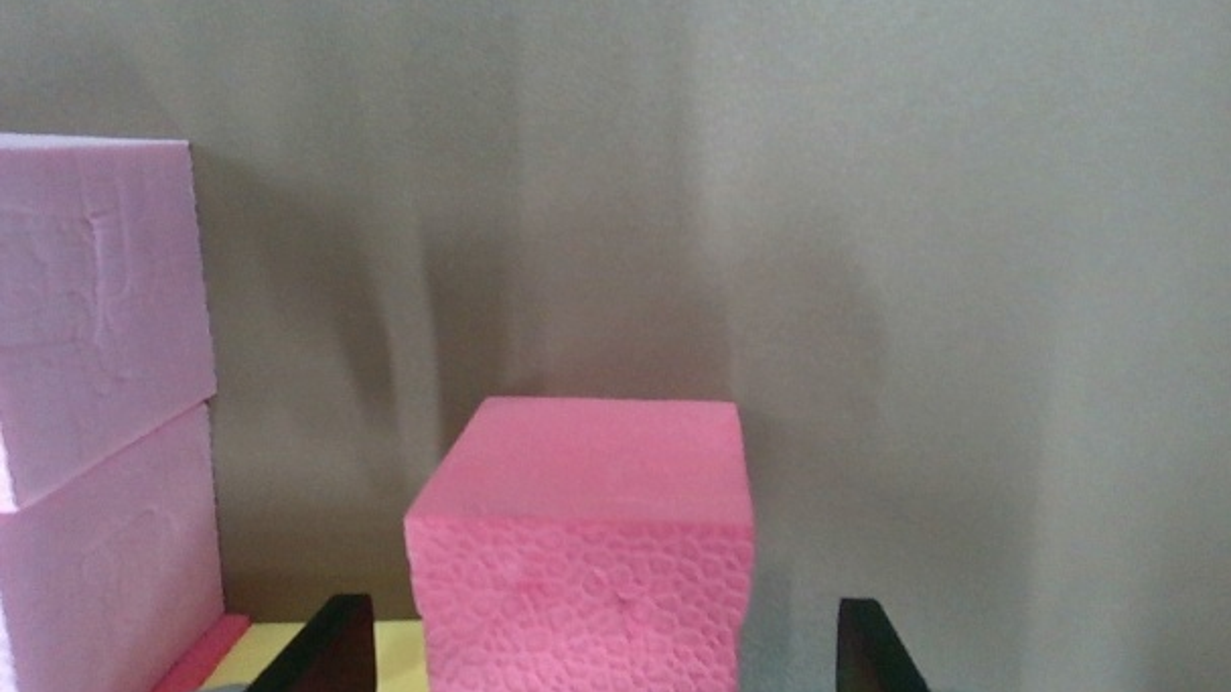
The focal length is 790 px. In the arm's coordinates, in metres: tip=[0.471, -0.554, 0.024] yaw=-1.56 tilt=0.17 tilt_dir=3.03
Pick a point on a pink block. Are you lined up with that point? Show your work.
Pink block: at (576, 601)
Where the gripper would land: (605, 642)
Error right in the picture ≈ -0.002 m
Error up in the picture ≈ 0.027 m
Picture right, in the arm's axes = (cos(yaw), sin(yaw)) = (cos(-1.56), sin(-1.56)) = (0.011, -1.000)
Picture up, in the arm's axes = (-sin(yaw), cos(yaw)) = (1.000, 0.011)
Move = error right × picture right + error up × picture up = -0.002 × (0.011, -1.000) + 0.027 × (1.000, 0.011) = (0.027, 0.002) m
New position = tip + move = (0.471, -0.554) + (0.027, 0.002) = (0.498, -0.552) m
Length of the move = √(0.027² + 0.002²) = 0.027 m
Lined up (within 0.02 m)? 0.027 ≥ 0.02, so no
